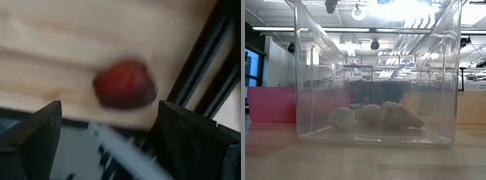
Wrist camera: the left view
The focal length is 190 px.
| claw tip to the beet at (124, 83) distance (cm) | 12 |
